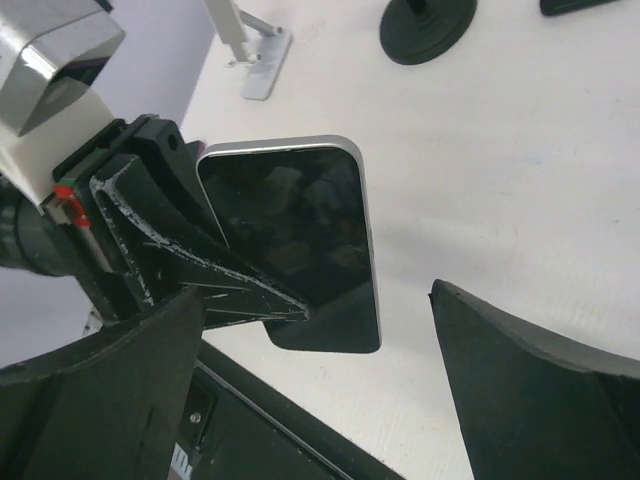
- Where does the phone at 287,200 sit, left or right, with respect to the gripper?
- Left
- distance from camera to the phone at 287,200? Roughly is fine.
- 7in
